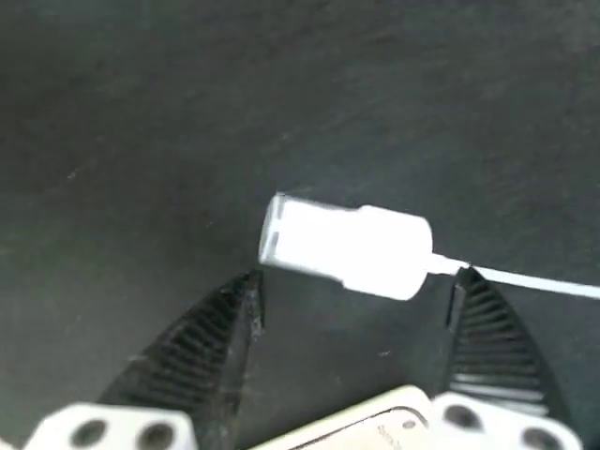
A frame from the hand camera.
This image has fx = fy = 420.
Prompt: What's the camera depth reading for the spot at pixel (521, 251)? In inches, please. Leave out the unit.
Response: 5.5

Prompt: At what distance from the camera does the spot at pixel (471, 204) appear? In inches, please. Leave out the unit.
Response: 5.1

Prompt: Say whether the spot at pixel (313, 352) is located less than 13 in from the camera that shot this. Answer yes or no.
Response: Yes

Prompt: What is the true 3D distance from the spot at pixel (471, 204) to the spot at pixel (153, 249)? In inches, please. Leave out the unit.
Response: 3.8

